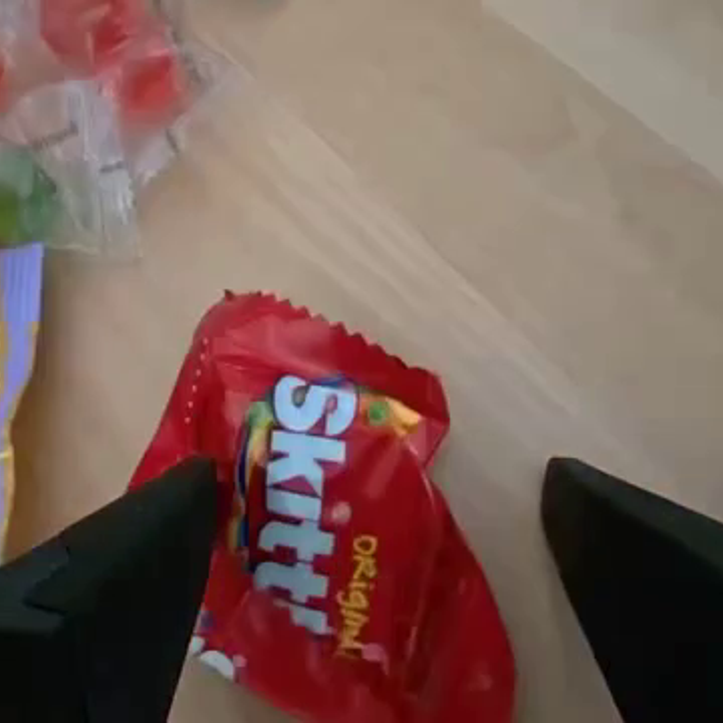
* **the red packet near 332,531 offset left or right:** left by 0.9 cm
